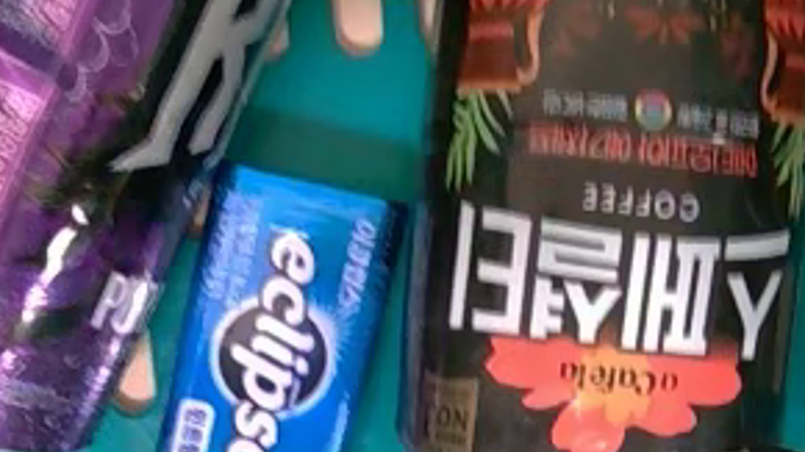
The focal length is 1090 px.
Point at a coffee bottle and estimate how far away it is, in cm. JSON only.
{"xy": [617, 151], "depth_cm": 16.6}
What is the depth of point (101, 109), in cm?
17.4
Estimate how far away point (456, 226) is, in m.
0.17
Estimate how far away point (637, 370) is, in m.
0.17
